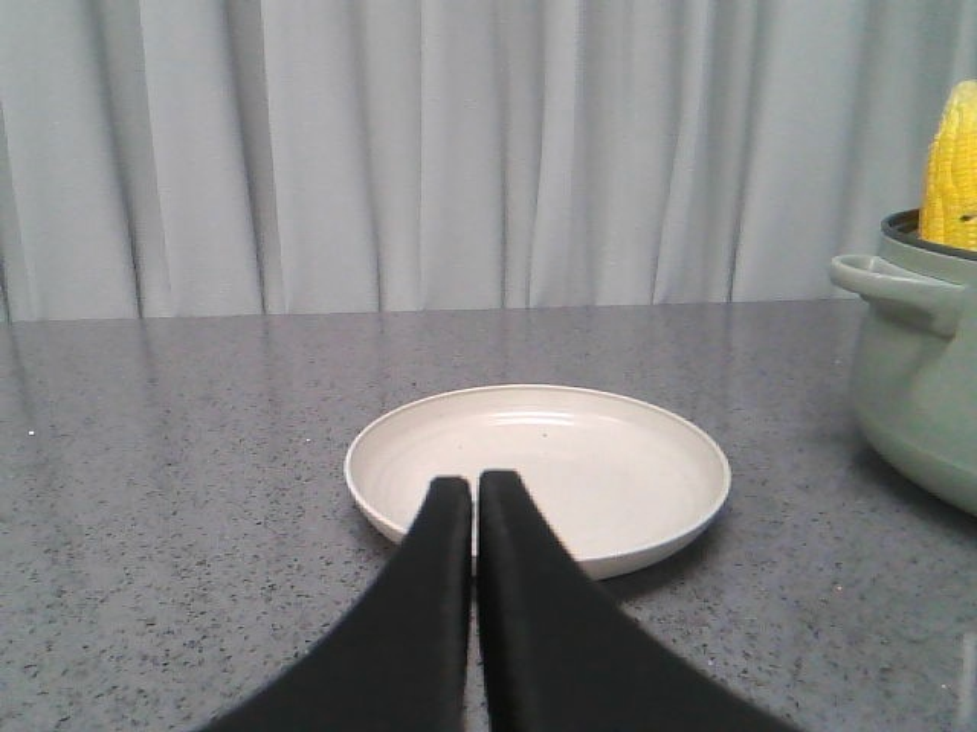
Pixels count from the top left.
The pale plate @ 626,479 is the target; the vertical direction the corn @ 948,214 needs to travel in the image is down.
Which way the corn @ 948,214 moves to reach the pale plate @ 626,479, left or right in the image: left.
